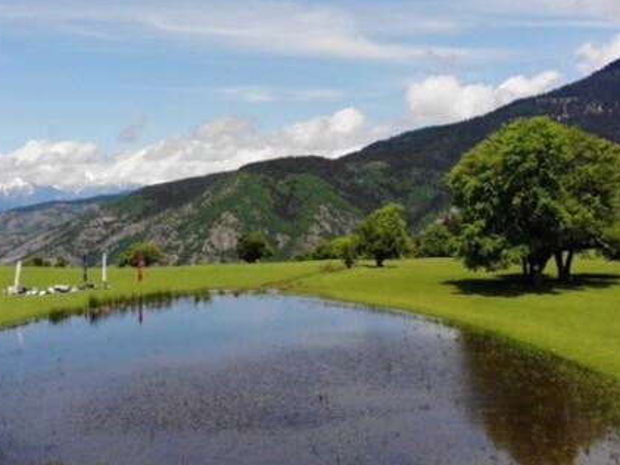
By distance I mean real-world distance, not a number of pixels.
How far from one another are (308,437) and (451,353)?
2248 cm

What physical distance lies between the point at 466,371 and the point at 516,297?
33.5m

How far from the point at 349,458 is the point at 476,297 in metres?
53.0

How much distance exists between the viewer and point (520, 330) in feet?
199

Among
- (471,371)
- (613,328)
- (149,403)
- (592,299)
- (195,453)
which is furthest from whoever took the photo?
(592,299)

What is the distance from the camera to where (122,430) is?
35517 millimetres

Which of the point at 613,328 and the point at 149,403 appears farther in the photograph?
the point at 613,328

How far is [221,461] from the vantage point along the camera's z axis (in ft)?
102

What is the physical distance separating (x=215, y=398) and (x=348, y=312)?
3768 centimetres

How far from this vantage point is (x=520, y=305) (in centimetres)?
7526

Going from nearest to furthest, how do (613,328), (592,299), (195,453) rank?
1. (195,453)
2. (613,328)
3. (592,299)

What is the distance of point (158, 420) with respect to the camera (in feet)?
123

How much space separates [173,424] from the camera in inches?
1441

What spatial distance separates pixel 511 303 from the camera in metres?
76.7

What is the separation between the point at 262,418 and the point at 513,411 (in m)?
12.6

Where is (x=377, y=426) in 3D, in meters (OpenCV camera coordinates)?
(3.11, 9.11, 36.69)

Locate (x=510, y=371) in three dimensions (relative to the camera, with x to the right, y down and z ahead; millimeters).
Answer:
(12138, 8504, 48518)

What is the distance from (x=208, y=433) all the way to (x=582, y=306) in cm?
4655

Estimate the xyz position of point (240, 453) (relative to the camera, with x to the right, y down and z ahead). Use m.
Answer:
(-2.95, 9.29, 32.09)

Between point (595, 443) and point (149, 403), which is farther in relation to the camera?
point (149, 403)

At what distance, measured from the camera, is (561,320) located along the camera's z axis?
65537 millimetres

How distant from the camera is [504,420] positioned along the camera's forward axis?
125 feet

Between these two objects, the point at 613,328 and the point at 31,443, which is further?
the point at 613,328
